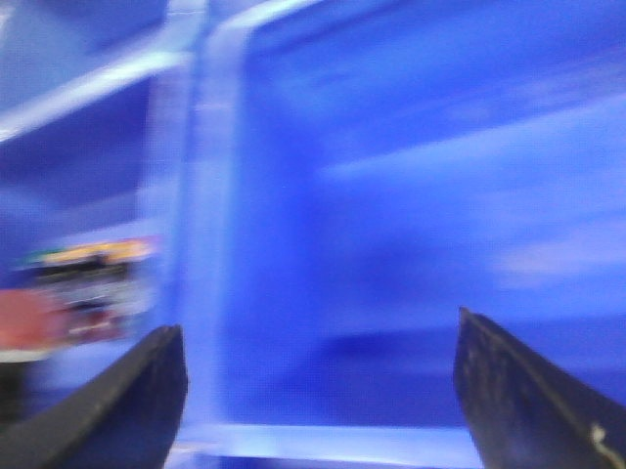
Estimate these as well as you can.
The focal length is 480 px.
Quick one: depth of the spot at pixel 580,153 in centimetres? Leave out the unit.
36.2

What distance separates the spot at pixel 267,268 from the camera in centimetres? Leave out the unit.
34.5

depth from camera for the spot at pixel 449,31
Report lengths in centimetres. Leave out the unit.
35.5

